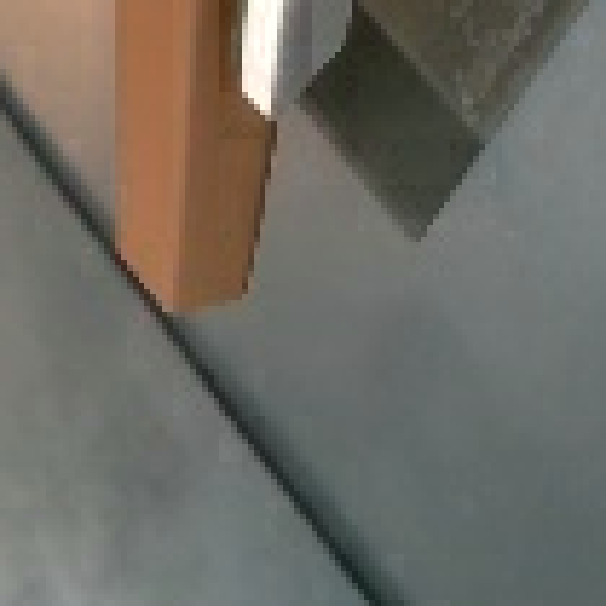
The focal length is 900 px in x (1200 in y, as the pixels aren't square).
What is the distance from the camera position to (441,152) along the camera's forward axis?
0.346 metres

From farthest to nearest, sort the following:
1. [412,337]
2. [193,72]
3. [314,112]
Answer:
[412,337] > [314,112] > [193,72]

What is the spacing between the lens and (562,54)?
34.0 centimetres

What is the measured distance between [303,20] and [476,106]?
0.767ft

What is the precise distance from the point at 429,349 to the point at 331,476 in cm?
6.7

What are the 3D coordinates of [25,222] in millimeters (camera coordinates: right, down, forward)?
(-132, -28, 418)

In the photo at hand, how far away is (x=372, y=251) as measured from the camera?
386 mm

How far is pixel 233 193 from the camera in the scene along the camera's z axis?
0.165 m

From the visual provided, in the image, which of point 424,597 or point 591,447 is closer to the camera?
point 591,447

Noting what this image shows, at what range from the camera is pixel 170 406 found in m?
0.416

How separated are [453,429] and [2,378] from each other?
0.649 ft

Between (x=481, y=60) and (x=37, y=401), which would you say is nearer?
(x=481, y=60)

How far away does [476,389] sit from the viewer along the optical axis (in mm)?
385

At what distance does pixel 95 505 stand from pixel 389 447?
13.0 cm

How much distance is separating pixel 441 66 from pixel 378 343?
0.095 meters

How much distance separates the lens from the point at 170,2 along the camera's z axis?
0.132 meters

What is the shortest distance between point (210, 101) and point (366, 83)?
20.9 cm

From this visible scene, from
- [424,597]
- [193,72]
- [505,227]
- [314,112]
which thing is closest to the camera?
[193,72]

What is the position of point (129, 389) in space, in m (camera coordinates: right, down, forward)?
(-0.080, 0.030, 0.414)

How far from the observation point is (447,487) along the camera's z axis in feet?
1.319

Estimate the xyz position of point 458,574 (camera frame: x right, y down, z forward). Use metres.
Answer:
(0.064, 0.084, 0.411)

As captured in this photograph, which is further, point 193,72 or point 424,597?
point 424,597

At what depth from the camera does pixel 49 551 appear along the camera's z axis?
0.396 metres
